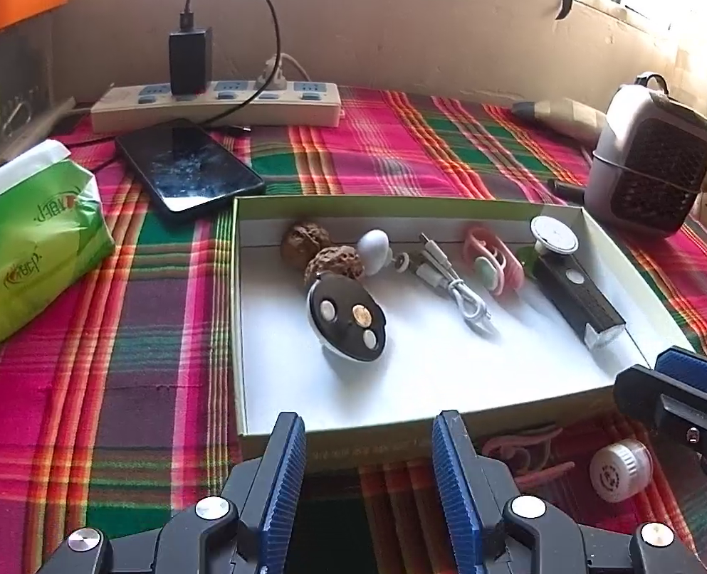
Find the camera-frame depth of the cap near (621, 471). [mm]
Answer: 149 mm
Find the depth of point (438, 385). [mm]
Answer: 199 mm
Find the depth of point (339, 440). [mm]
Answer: 143 mm
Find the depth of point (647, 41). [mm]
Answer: 520 mm
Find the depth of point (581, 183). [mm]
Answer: 409 mm
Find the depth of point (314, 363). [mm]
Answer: 199 mm
